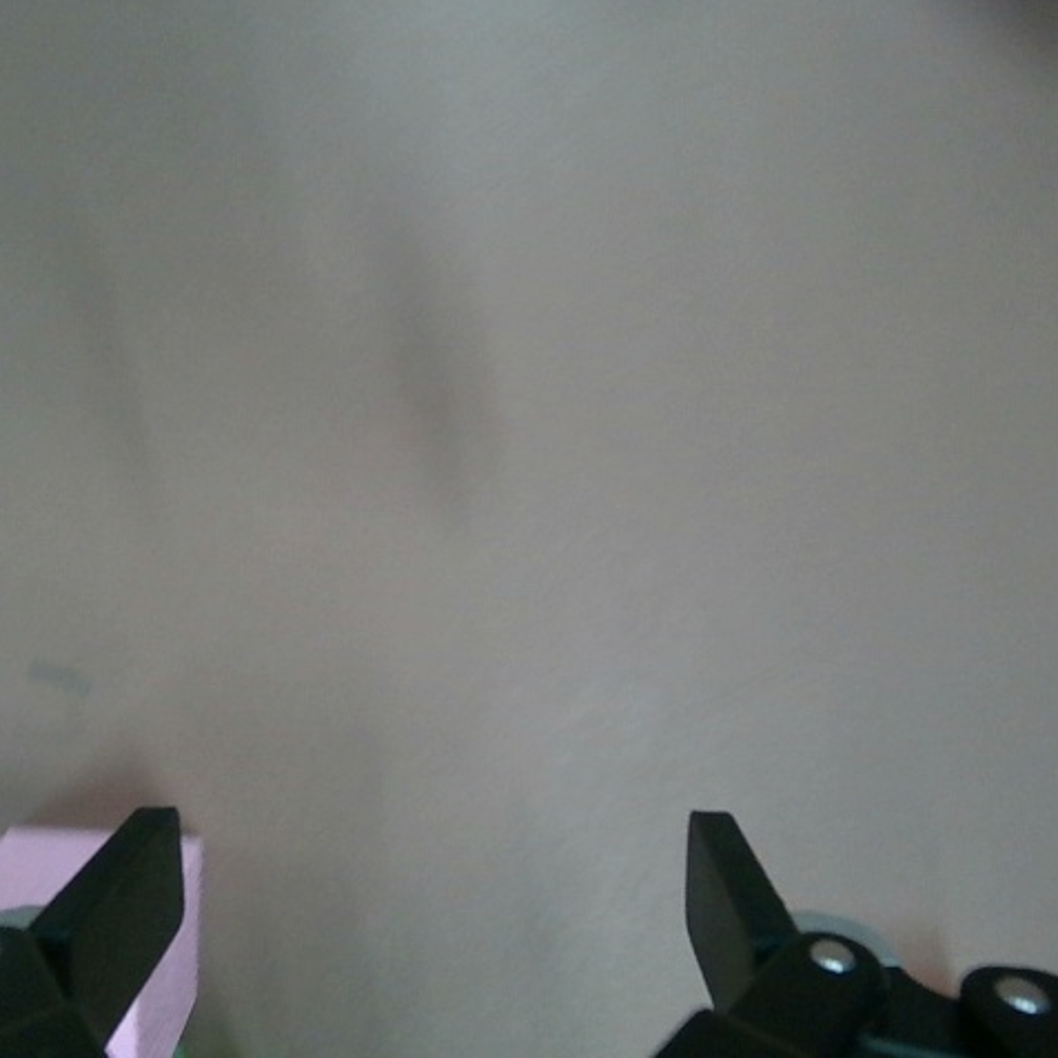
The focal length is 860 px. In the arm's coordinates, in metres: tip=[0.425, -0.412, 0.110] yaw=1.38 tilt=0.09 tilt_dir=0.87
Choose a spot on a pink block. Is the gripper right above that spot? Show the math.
Pink block: pixel (167, 994)
Going straight down, the gripper lands at: (428, 677)
Offset right in the picture ≈ -0.082 m
Offset up in the picture ≈ -0.086 m
Picture right, in the arm's axes = (cos(yaw), sin(yaw)) = (cos(1.38), sin(1.38)) = (0.190, 0.982)
Picture up, in the arm's axes = (-sin(yaw), cos(yaw)) = (-0.982, 0.190)
Move = offset right * picture right + offset up * picture up = -0.082 * (0.190, 0.982) + (-0.086) * (-0.982, 0.190) = (0.069, -0.097) m
Target = tip + move = (0.425, -0.412) + (0.069, -0.097) = (0.494, -0.509) m
Distance to move = sqrt(0.069^2 + (-0.097)^2) = 0.119 m
Lined up (within 0.02 m)? 0.119 >= 0.02, so no
